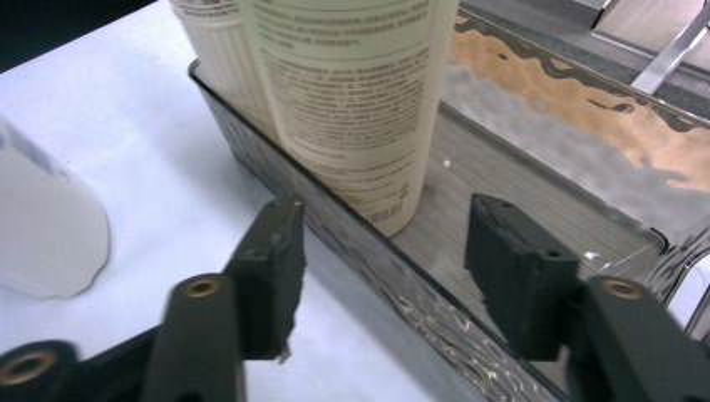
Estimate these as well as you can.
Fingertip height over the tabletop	0.11 m
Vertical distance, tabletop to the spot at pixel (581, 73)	0.07 m
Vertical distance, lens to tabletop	0.21 m
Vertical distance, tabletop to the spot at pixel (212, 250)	0.00 m
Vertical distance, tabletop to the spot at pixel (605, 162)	0.03 m
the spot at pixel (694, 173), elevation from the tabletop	0.05 m
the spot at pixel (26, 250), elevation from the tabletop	0.05 m
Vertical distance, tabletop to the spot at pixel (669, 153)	0.05 m
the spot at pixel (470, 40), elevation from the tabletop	0.06 m
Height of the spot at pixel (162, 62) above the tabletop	0.00 m
